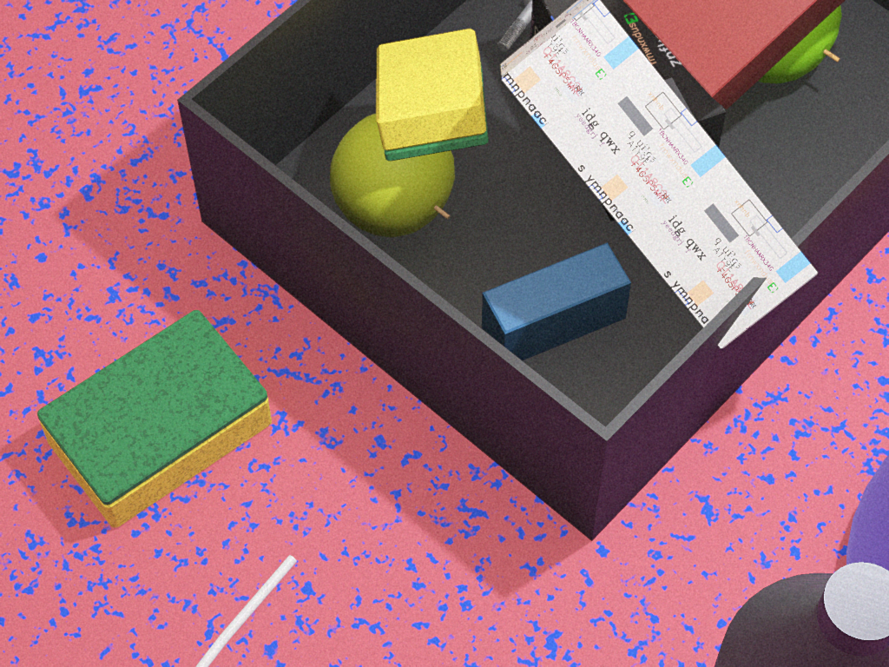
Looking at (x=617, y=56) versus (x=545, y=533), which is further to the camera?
(x=545, y=533)

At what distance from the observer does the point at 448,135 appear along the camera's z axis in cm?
107.5

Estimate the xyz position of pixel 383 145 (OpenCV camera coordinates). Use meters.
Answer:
(-0.033, -0.101, 1.079)

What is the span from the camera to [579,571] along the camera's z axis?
1065 millimetres

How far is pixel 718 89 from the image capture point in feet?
3.548

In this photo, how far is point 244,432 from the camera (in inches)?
43.02

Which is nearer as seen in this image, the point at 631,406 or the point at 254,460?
the point at 631,406

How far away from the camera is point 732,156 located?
1.192m

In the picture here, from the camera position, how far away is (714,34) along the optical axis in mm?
1082

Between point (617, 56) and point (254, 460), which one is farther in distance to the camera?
point (254, 460)

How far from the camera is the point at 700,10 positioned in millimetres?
1085

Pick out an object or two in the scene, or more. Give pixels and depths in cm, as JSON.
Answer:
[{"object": "box", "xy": [654, 166], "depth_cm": 100.4}, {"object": "bolt", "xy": [516, 28], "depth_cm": 122.6}]

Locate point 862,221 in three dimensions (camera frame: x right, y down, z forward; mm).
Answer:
(229, -61, 1102)

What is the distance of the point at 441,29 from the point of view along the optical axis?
4.068 ft

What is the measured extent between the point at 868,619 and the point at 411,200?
0.465m

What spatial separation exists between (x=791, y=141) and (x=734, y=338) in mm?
220

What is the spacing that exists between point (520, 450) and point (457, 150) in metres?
0.221

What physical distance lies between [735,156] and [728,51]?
0.123 metres
